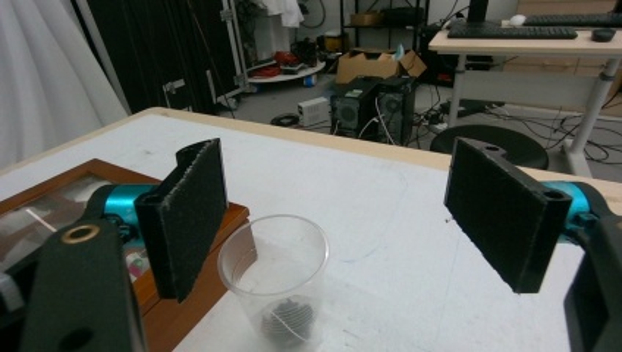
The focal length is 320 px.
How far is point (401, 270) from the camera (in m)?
0.295
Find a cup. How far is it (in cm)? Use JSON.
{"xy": [273, 258], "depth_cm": 24.3}
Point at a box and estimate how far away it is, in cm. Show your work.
Pixel: (371, 62)
Edges: (339, 67), (421, 60)
Apparent size = sqrt((421 - 339)^2 + (67 - 60)^2) = 82 px
Actual size ≈ 67.2 cm
Depth = focal length * actual size / apparent size = 320 * 67.2 / 82 = 262.2 cm
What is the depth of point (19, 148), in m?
1.496
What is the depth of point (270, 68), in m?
2.987
